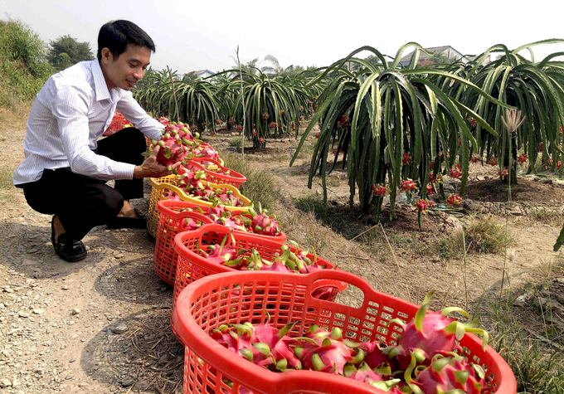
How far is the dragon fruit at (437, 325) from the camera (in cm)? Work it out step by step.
Edge pixels: (388, 347), (486, 347)
Physical span ≈ 24.1 cm
Apparent span = 486 - 388 = 98 px
Focal length ≈ 370 px
Depth = focal length * physical span / apparent span = 370 * 24.1 / 98 = 91.0 cm
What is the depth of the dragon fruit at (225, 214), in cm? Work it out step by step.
Edge pixels: (211, 205), (246, 231)
Physical span ≈ 21.3 cm
Apparent span = sqrt((246 - 211)^2 + (231 - 205)^2) = 44 px
Depth = focal length * physical span / apparent span = 370 * 21.3 / 44 = 179.1 cm
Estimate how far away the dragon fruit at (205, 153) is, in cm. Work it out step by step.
Edge pixels: (194, 151), (218, 154)
Physical span ≈ 18.3 cm
Apparent span = sqrt((218 - 194)^2 + (154 - 151)^2) = 24 px
Depth = focal length * physical span / apparent span = 370 * 18.3 / 24 = 282.1 cm
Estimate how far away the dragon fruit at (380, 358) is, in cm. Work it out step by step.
Edge pixels: (374, 341), (392, 372)
Physical span ≈ 9.8 cm
Apparent span = sqrt((392 - 374)^2 + (372 - 341)^2) = 36 px
Depth = focal length * physical span / apparent span = 370 * 9.8 / 36 = 100.7 cm
